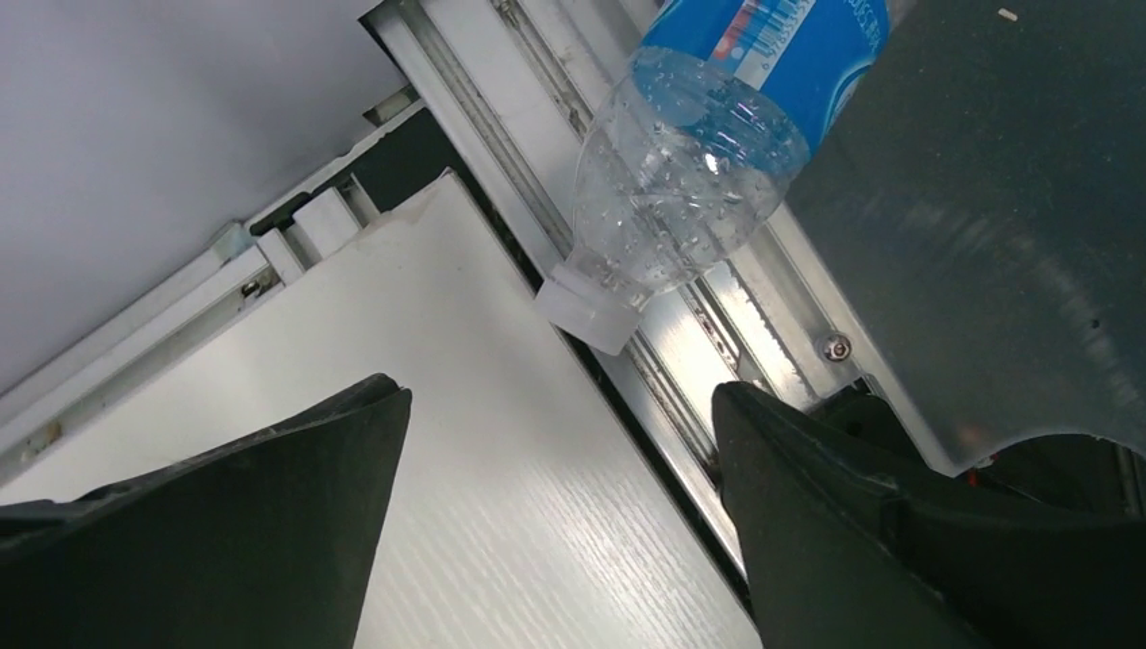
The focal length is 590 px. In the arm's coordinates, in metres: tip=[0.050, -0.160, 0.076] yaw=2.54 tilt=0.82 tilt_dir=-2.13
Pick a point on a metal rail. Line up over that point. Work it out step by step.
Metal rail: pixel (737, 325)
Going straight down, the gripper lands at: (570, 359)
Gap right in the image ~ 0.062 m
Gap up in the image ~ 0.014 m
Image right, in the arm's axes = (cos(yaw), sin(yaw)) = (cos(2.54), sin(2.54)) = (-0.824, 0.566)
Image up, in the arm's axes = (-sin(yaw), cos(yaw)) = (-0.566, -0.824)
Move = gap right * image right + gap up * image up = 0.062 * (-0.824, 0.566) + 0.014 * (-0.566, -0.824) = (-0.059, 0.024) m
Goal = tip + move = (0.050, -0.160) + (-0.059, 0.024) = (-0.009, -0.136) m
Length of the move = sqrt((-0.059)**2 + 0.024**2) = 0.064 m
Lined up before the move (within 0.02 m)? 0.064 >= 0.02, so no
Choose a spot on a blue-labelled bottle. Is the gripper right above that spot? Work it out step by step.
Blue-labelled bottle: pixel (703, 149)
Going straight down, the gripper lands at: (570, 359)
Gap right in the image ~ 0.037 m
Gap up in the image ~ 0.063 m
Image right, in the arm's axes = (cos(yaw), sin(yaw)) = (cos(2.54), sin(2.54)) = (-0.824, 0.566)
Image up, in the arm's axes = (-sin(yaw), cos(yaw)) = (-0.566, -0.824)
Move = gap right * image right + gap up * image up = 0.037 * (-0.824, 0.566) + 0.063 * (-0.566, -0.824) = (-0.066, -0.031) m
Goal = tip + move = (0.050, -0.160) + (-0.066, -0.031) = (-0.016, -0.191) m
Length of the move = sqrt((-0.066)**2 + (-0.031)**2) = 0.073 m
Lined up (within 0.02 m)? 0.073 >= 0.02, so no
